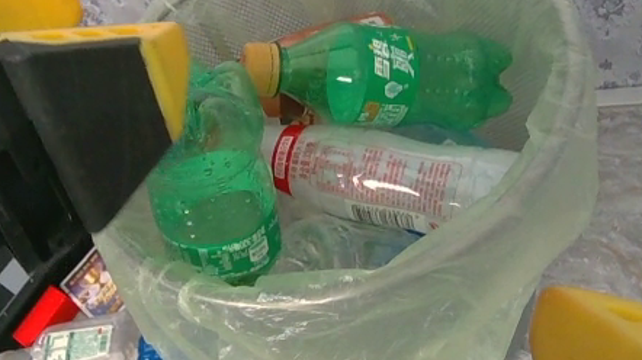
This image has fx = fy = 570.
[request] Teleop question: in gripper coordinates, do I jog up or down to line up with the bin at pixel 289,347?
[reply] In gripper coordinates, the vertical direction toward the bin at pixel 289,347 is down.
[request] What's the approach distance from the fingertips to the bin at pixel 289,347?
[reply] About 8.5cm.
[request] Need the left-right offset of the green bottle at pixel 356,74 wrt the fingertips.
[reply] That's 5.9cm right.
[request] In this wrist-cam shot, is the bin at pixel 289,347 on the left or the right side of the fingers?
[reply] The answer is right.
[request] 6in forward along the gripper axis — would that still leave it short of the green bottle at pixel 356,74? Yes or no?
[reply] yes
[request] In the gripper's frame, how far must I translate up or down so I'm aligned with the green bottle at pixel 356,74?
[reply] It's 4.5cm down.
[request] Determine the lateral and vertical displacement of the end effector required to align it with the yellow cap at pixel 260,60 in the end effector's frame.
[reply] It's 0.7cm right and 3.9cm down in the gripper's frame.
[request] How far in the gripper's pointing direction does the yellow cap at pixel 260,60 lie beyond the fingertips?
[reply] 22.4cm ahead.
